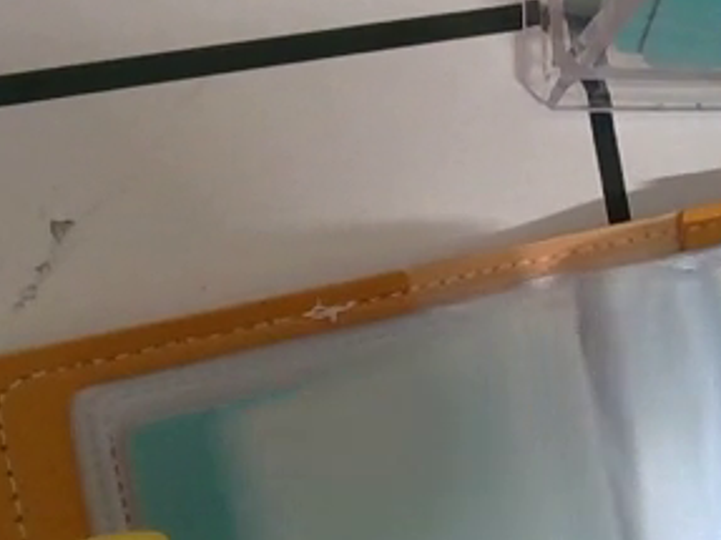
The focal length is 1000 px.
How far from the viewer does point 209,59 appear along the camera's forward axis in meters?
0.135

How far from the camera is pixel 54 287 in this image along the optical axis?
13.1 cm

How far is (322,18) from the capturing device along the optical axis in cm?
13.9

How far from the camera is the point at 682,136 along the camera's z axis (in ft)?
0.504

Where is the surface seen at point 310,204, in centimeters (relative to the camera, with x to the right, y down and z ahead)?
(-0.7, -0.9, 13.9)

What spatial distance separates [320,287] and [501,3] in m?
0.050

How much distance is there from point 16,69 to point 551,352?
0.081 metres

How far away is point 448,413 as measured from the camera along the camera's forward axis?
0.464 ft

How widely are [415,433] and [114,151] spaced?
56 mm

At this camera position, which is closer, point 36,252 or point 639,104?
point 36,252

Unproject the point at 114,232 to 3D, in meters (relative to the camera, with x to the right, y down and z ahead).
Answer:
(-0.032, -0.005, 0.133)

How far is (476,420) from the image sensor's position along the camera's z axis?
141 millimetres

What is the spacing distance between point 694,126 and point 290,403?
7.7 centimetres

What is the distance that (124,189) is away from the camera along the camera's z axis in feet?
0.436

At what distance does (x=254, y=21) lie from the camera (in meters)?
0.136

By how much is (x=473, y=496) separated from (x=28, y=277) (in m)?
0.066

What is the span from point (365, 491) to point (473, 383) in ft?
0.069

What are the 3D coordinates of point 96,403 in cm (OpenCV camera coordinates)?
(-3.3, 1.7, 13.2)

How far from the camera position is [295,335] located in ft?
0.454
